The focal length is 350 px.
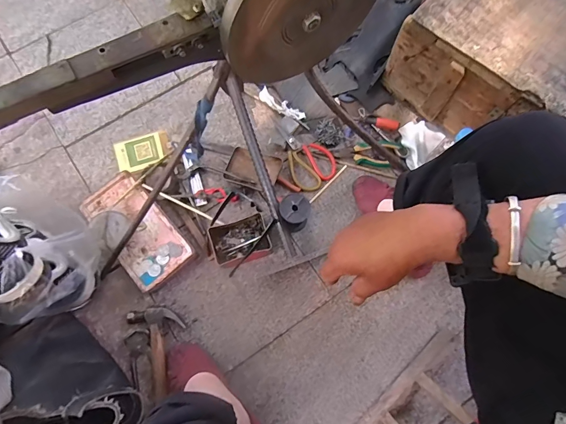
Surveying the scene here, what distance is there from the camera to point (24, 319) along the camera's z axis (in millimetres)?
579

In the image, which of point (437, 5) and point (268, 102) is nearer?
point (437, 5)

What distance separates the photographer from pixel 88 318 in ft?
2.318

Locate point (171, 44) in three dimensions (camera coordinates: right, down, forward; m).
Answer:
(-0.099, -0.150, 0.319)

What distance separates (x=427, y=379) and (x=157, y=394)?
0.493m

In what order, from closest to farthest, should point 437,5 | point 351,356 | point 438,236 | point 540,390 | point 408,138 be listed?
1. point 438,236
2. point 540,390
3. point 437,5
4. point 351,356
5. point 408,138

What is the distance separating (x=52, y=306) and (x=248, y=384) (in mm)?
375

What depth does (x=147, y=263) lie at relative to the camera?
2.249 ft

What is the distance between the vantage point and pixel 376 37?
78.2 cm

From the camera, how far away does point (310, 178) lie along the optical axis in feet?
2.511

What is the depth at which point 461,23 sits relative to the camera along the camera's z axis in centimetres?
59.1

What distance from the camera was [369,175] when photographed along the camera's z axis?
0.774 meters

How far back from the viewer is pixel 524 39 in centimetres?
58.1

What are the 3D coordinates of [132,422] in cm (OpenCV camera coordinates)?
(-22.6, 31.8, 54.2)

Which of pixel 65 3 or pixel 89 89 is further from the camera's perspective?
pixel 65 3

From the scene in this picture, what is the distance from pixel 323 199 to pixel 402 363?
362 millimetres

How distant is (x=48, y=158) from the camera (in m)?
0.777

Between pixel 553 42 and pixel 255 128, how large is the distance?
0.570 meters

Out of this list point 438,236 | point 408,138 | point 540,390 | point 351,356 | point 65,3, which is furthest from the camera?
point 65,3

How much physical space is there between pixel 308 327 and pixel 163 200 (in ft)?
1.282

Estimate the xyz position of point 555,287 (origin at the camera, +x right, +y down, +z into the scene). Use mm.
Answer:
(207, 57, 260)

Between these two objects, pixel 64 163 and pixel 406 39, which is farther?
pixel 64 163

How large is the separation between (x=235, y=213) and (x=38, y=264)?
348 millimetres
